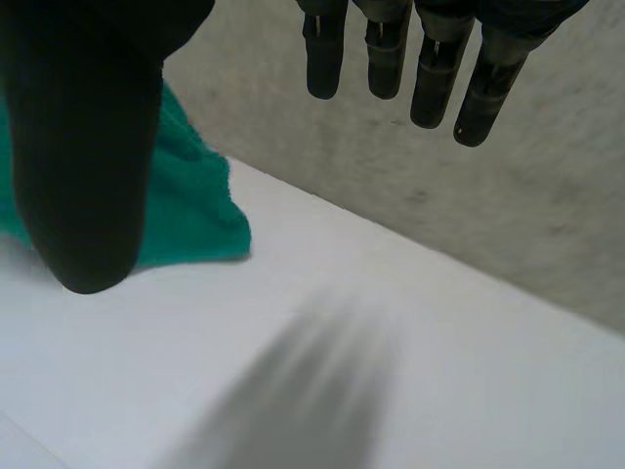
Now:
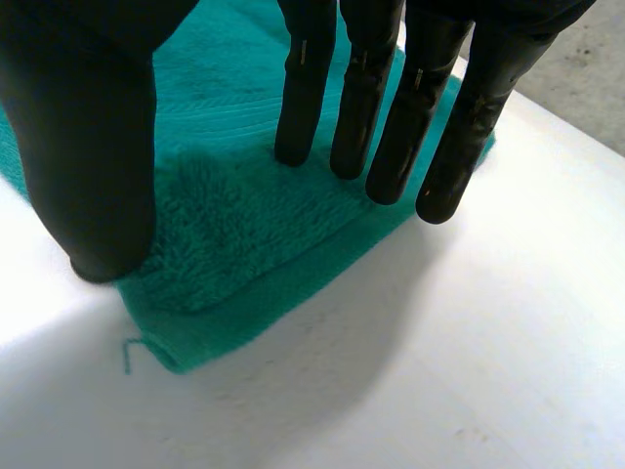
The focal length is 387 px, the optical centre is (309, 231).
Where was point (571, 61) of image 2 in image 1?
[412, 199]
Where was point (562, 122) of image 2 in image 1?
[419, 247]
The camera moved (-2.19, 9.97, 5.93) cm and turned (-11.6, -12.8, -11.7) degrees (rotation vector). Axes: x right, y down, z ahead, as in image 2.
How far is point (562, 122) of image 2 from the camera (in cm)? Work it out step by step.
Match in image 1: (419, 247)
Lens distortion: small
Without the rotation = (419, 247) rotated by (11.6, 12.8, 11.7) degrees = (523, 200)
Disparity in y = 200 - 122 = 78 px
Pixels from centre = 200 - 231 = -31 px
Depth = (focal length * move down - pixels from centre * move ahead) / disparity = (387 * 9.97 - (-31) * 5.93) / 78 = (3858.39 - (-183.83)) / 78 = 4042.22 / 78 = 51.8 cm
